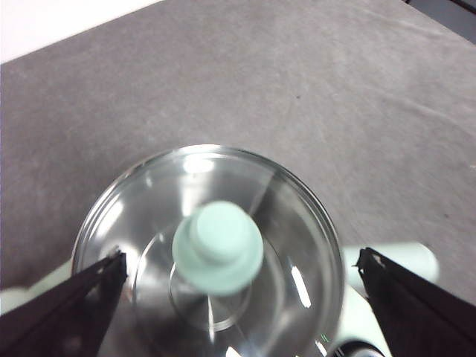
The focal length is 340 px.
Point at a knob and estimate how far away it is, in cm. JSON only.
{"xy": [217, 246], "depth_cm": 16.5}
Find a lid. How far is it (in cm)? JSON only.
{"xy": [297, 224], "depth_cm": 23.0}
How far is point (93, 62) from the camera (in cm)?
46.5
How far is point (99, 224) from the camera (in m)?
0.201
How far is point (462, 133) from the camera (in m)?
0.494
